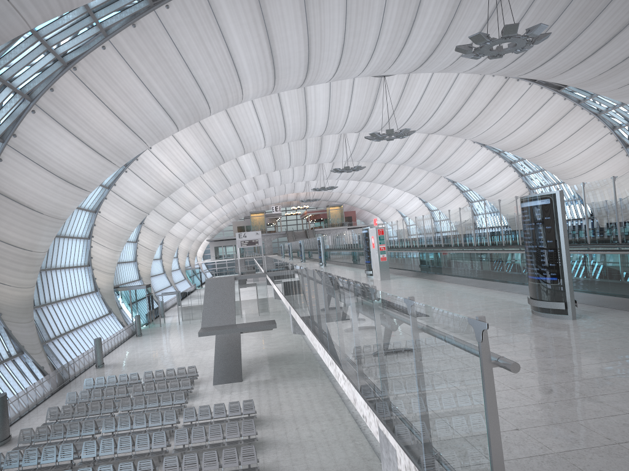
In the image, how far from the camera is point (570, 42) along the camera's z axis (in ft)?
102

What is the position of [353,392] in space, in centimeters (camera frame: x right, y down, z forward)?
(40, 161, 556)

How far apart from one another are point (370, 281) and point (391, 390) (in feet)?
48.9

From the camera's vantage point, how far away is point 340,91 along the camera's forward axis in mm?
44230

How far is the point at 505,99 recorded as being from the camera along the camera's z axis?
46638mm

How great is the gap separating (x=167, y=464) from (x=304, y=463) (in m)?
3.91

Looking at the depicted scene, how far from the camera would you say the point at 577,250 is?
30.7 ft

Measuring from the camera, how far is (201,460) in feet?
52.4

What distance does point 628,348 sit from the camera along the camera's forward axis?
19.2ft

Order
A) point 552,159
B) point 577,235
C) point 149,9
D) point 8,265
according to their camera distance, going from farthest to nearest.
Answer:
point 552,159, point 8,265, point 149,9, point 577,235

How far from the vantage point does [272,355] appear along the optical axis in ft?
108

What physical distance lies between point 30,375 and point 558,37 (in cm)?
3396

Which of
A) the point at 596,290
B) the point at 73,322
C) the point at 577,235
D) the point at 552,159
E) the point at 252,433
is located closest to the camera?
the point at 596,290

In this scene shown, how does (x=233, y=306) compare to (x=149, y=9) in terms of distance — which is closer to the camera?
(x=149, y=9)

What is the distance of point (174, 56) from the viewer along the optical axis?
84.8 feet

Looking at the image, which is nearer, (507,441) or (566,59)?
(507,441)

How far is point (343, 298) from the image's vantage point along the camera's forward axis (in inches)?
218

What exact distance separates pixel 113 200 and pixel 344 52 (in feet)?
78.4

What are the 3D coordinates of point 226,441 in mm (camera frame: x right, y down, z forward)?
(-2834, 6626, 17513)

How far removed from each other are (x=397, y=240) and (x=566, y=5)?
50.8 ft

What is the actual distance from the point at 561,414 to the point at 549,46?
106ft

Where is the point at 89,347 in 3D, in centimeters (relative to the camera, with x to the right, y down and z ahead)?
(-1582, 788, 3827)

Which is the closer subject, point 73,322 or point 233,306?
point 233,306
